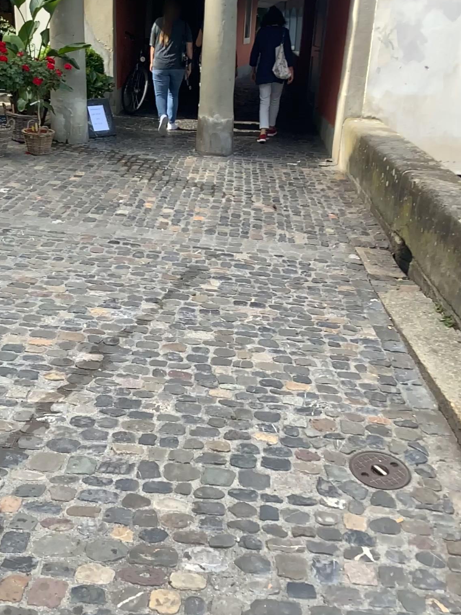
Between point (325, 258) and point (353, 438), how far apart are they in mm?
2235

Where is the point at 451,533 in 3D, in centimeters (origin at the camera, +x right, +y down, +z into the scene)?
(73, 75, 216)

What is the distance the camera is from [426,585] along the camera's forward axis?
6.36ft

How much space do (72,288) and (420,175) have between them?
9.00ft

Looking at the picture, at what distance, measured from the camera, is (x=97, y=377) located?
112 inches

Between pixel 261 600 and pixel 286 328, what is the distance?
1838mm

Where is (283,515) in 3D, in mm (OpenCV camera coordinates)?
(176, 690, 2168)

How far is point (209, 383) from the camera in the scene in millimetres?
2908

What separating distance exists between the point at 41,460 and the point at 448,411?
1736 millimetres

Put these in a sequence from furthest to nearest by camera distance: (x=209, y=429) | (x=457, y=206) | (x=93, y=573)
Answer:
(x=457, y=206) > (x=209, y=429) > (x=93, y=573)

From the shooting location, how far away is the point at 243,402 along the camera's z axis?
9.16 feet

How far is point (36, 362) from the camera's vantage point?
9.59ft

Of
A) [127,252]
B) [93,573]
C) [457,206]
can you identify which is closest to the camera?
[93,573]

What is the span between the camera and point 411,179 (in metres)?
4.84

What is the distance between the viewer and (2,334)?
314cm

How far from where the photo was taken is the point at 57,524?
2.03 metres

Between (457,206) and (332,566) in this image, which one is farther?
(457,206)

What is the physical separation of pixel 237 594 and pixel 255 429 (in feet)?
2.71

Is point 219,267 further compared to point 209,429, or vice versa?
point 219,267

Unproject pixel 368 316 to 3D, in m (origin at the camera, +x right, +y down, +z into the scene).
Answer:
(0.81, 0.05, 3.79)

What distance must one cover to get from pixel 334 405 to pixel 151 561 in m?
1.19

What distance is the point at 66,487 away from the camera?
86.0 inches
